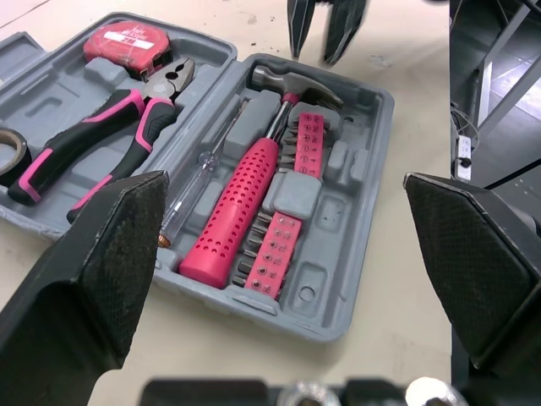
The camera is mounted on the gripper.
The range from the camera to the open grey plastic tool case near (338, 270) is 183 mm.
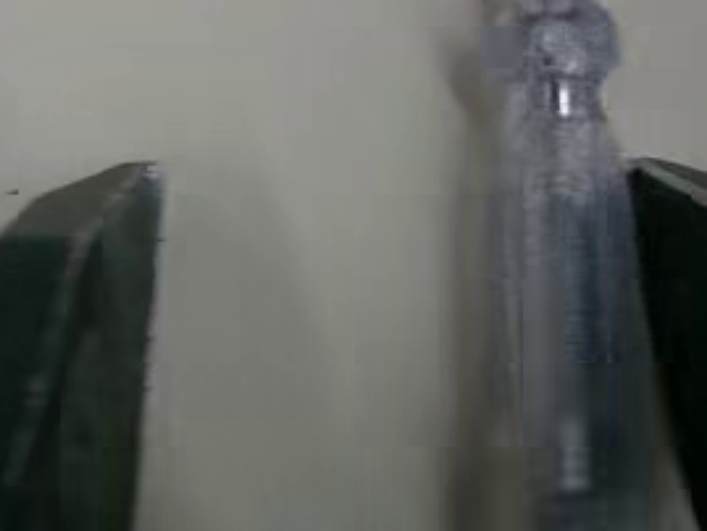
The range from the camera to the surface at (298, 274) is 109 mm.
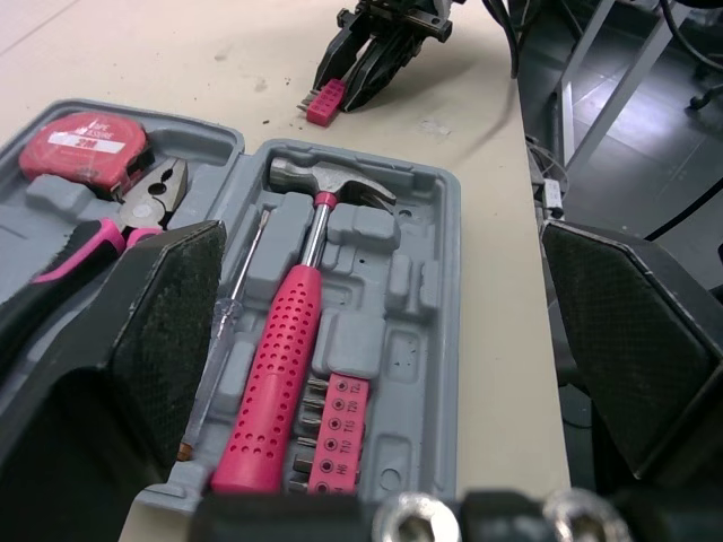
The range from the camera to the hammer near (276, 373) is 176 mm.
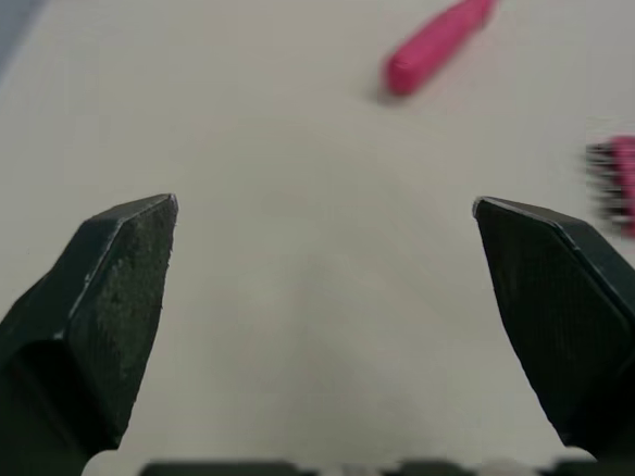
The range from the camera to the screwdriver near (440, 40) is 249 mm.
